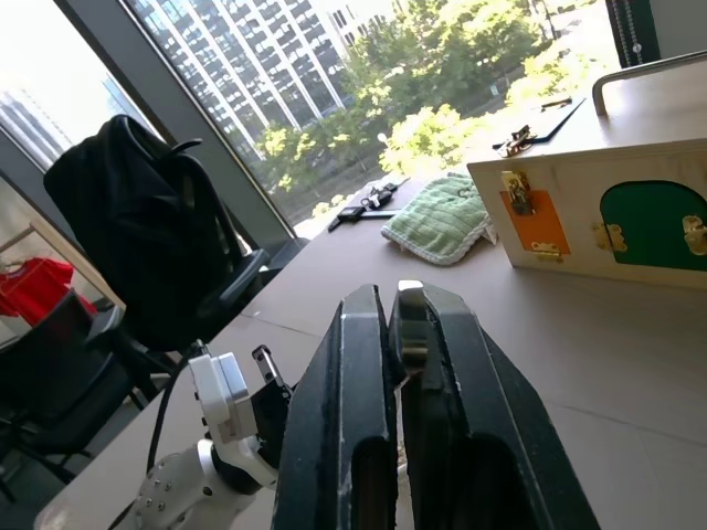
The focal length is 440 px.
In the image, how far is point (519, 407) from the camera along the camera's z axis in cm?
6.4

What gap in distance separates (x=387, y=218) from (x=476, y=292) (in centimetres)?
27.2

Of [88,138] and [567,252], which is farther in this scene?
[88,138]

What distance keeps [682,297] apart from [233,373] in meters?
0.329

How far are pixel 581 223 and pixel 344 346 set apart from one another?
1.110 ft

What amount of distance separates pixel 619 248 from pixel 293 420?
35.5 cm

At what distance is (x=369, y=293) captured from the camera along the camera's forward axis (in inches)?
3.56

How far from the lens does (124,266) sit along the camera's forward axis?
89.7 centimetres

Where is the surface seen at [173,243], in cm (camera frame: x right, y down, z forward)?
(-36.2, -5.8, 90.7)

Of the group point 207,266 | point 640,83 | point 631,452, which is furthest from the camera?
point 207,266

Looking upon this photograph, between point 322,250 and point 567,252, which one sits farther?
point 322,250

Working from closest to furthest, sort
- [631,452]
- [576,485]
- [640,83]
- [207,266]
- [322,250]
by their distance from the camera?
[576,485] < [631,452] < [640,83] < [322,250] < [207,266]

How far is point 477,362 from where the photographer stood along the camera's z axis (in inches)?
2.73

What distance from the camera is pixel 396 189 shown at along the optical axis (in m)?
0.748

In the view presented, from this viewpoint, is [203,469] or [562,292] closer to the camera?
[203,469]

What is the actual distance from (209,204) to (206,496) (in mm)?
726

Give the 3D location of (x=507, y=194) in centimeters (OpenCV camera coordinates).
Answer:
(14.0, -6.7, 38.5)

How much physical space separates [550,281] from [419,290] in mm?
368

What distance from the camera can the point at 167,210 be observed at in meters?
0.900

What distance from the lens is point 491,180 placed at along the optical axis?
0.389m

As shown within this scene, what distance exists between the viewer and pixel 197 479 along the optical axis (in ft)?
0.956

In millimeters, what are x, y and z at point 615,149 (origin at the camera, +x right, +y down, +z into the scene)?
(180, -83, 292)

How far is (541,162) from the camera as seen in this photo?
0.340 metres
